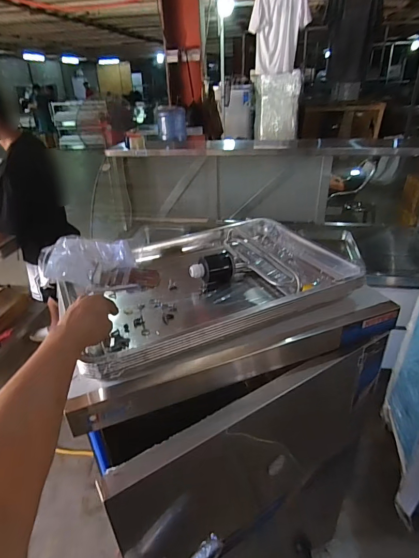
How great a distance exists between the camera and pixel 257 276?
80.6 centimetres

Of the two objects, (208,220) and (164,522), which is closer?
(164,522)

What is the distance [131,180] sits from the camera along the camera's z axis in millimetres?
2174

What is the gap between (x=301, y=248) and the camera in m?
0.887

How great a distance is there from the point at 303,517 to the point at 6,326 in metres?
2.102

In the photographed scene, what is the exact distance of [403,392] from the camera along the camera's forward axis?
1449 millimetres

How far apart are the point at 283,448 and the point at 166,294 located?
1.022 meters

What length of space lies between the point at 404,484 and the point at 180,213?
176.9cm

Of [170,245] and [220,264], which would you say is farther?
[170,245]

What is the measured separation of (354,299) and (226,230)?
382 millimetres

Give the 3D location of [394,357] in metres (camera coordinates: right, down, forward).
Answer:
(0.839, 0.355, 1.599)

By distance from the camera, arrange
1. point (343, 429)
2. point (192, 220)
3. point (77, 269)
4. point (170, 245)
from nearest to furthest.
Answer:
point (77, 269) → point (170, 245) → point (343, 429) → point (192, 220)

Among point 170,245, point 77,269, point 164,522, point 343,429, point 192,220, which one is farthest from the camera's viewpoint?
point 192,220

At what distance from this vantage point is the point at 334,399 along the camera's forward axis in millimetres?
1350

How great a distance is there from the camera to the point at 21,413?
327 millimetres

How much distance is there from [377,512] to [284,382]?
3.993 feet

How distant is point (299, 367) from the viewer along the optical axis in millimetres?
722

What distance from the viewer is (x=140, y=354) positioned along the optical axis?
562 millimetres

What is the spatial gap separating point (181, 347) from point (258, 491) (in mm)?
1139

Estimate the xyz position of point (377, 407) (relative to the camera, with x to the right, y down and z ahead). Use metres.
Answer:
(0.830, 0.634, 1.743)

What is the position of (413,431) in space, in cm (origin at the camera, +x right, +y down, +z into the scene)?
(79.2, 59.1, 137.2)

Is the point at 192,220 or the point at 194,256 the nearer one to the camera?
the point at 194,256

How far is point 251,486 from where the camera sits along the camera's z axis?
142.7 cm
